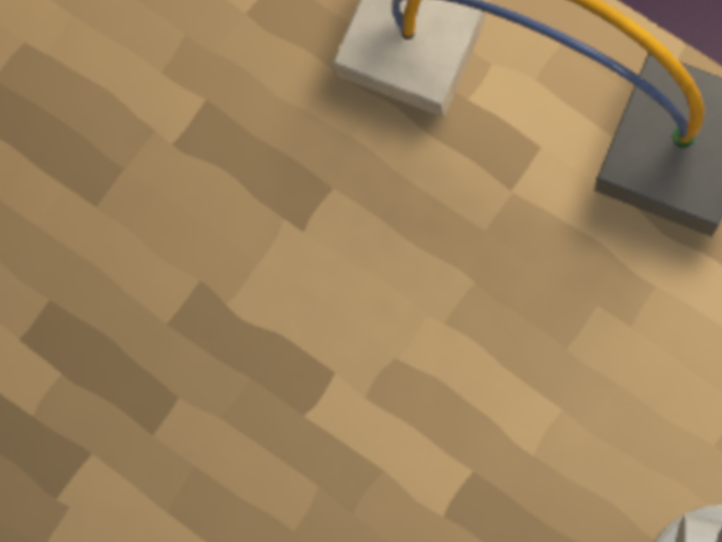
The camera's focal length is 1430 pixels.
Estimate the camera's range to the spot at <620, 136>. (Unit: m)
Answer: The distance from the camera to the spot at <620, 136> comes out to 1.28 m.
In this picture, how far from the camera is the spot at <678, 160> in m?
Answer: From the viewpoint of this photo, the spot at <678, 160> is 1.27 m away.
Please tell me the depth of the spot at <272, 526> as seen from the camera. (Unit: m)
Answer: The distance from the camera to the spot at <272, 526> is 1.31 m.
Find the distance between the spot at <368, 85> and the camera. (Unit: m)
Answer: In camera coordinates, the spot at <368, 85> has a depth of 1.36 m.
